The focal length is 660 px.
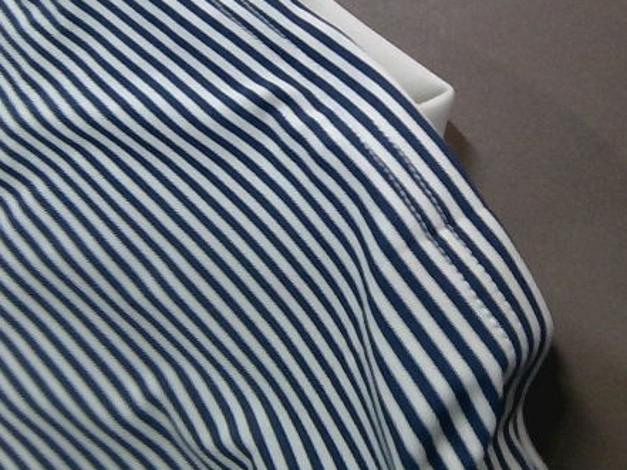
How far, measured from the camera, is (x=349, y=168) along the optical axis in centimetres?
20.1

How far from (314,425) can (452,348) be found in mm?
51

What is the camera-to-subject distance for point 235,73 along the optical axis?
0.740ft

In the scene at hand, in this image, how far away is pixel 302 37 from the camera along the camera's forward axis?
8.78 inches

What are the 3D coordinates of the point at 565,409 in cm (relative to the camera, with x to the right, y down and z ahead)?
(7.5, 5.2, 19.6)

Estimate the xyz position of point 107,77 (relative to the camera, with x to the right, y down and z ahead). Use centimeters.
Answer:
(-7.4, -5.7, 23.9)

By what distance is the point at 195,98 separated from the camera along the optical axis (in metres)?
0.227

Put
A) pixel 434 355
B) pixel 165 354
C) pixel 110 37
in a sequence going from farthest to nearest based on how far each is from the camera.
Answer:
1. pixel 110 37
2. pixel 165 354
3. pixel 434 355

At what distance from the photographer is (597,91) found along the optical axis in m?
0.208

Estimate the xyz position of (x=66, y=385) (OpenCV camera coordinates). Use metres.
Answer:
(-0.082, 0.050, 0.228)

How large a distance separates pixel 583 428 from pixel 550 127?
0.309 feet

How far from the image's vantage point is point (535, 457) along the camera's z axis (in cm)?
18.7

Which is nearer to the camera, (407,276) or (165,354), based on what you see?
(407,276)

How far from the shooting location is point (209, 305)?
21.8 cm

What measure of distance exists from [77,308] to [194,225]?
0.050 metres

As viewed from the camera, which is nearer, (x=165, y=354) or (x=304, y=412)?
(x=304, y=412)

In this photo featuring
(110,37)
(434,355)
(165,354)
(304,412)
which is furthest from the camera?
(110,37)

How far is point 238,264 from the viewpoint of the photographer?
216mm

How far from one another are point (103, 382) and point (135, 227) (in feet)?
0.169

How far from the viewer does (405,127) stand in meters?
0.199

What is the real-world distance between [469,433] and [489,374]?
1.6 cm

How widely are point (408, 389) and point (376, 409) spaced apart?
0.56 inches

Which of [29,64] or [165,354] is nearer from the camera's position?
[165,354]
